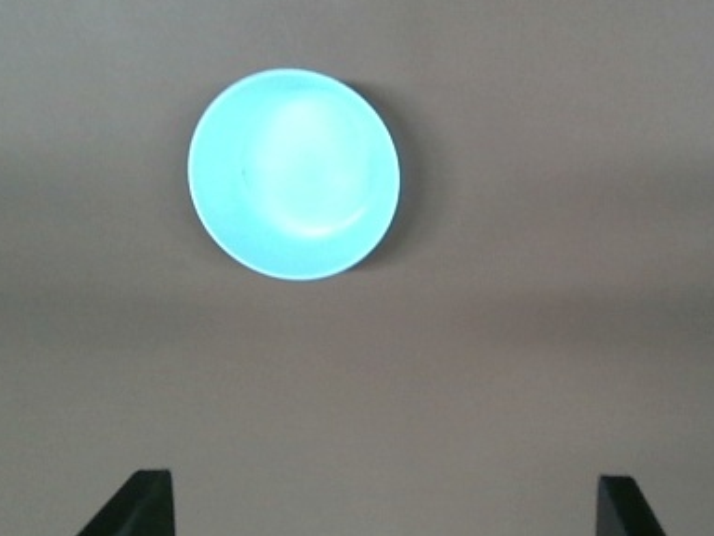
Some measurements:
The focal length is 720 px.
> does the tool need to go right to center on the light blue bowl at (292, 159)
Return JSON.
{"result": false}
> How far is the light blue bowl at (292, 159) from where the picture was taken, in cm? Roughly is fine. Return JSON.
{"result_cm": 44}
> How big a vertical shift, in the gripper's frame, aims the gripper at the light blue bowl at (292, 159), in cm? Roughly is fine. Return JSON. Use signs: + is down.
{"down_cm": -7}
